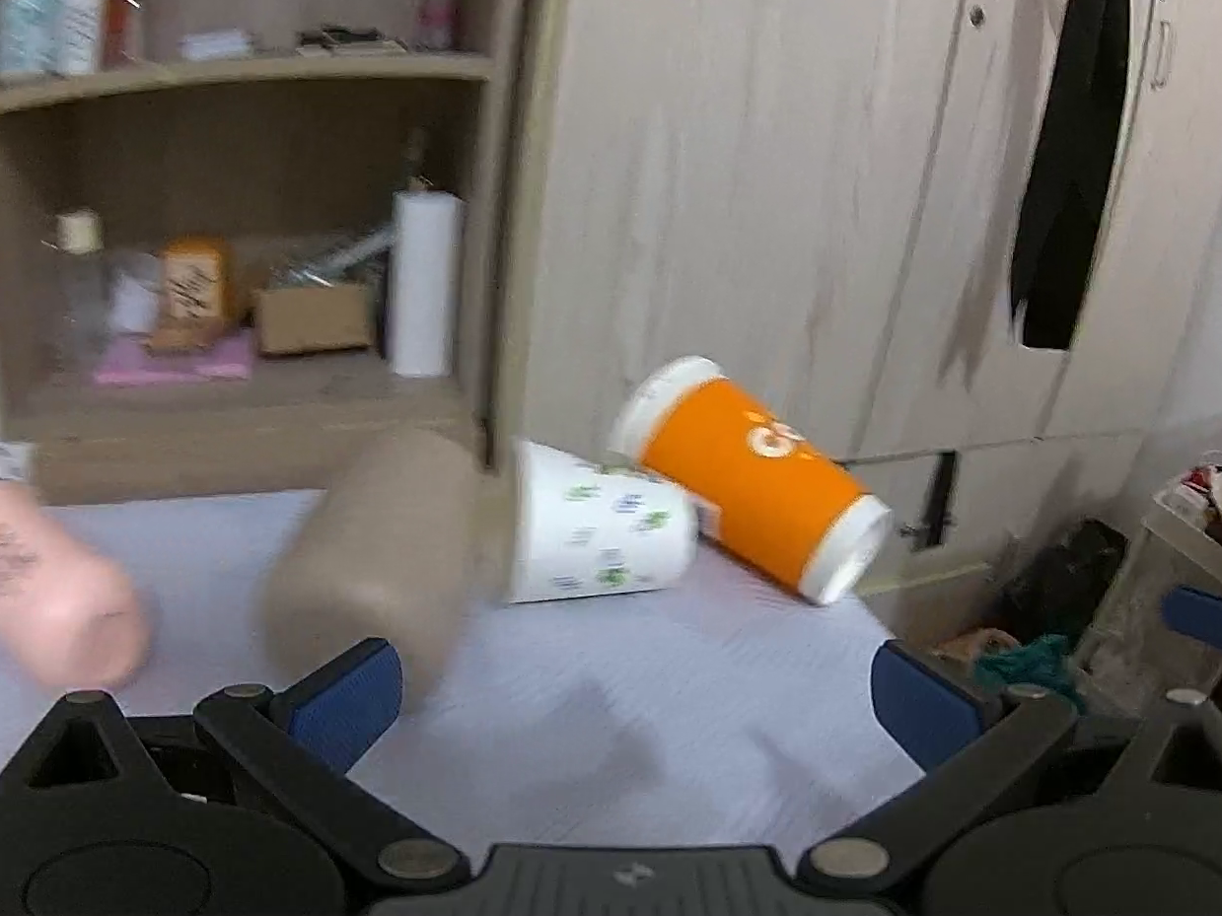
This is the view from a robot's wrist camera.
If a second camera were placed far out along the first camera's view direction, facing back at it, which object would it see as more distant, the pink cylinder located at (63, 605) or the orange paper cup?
the pink cylinder
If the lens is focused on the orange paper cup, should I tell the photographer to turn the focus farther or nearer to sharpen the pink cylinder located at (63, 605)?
nearer
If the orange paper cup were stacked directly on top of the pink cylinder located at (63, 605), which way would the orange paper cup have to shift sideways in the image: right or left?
left
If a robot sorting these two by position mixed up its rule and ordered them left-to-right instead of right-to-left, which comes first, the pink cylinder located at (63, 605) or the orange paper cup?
the pink cylinder
